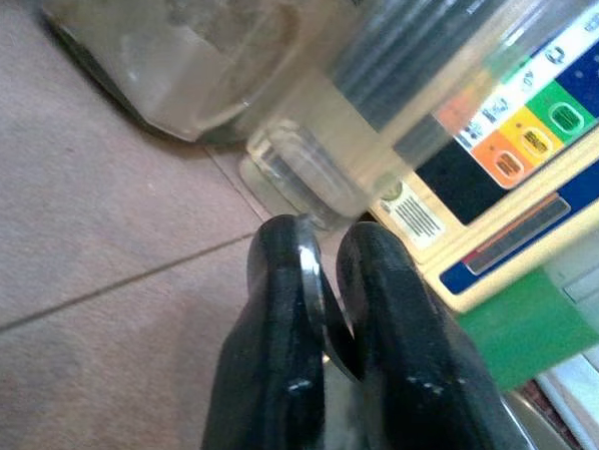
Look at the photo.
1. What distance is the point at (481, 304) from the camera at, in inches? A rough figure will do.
About 11 in.
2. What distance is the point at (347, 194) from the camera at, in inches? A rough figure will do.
About 10 in.
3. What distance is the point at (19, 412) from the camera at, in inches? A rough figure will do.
About 4 in.
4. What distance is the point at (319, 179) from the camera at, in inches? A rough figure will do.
About 9 in.
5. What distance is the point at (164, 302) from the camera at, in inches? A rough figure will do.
About 6 in.
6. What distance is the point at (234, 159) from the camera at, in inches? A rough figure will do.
About 10 in.
